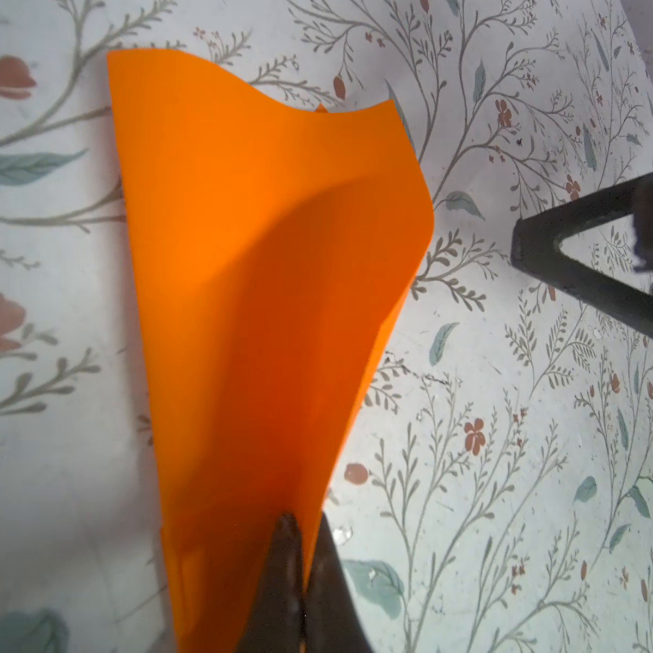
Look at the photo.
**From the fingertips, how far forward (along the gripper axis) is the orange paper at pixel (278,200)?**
57 mm

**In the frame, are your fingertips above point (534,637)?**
yes

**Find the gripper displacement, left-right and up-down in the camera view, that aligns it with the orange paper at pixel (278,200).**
left by 7 mm; up by 69 mm

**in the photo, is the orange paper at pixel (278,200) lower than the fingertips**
no

